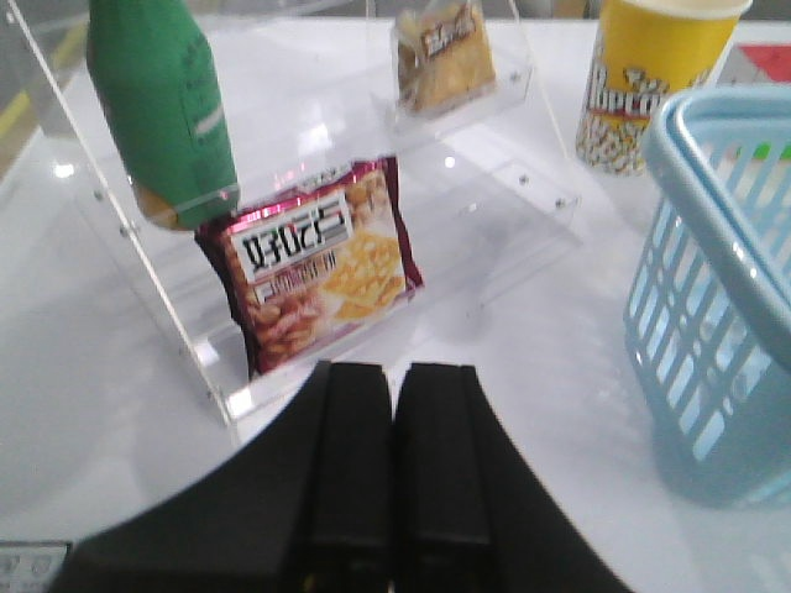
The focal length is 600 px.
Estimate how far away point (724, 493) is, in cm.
35.8
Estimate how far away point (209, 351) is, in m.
0.45
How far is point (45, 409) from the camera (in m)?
0.41
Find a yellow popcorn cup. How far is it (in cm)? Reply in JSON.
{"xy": [649, 74], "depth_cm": 51.9}
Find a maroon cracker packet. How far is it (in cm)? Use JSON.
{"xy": [323, 264], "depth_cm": 39.9}
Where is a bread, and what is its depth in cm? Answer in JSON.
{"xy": [444, 56], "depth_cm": 45.1}
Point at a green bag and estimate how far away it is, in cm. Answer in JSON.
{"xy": [167, 111], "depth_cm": 32.9}
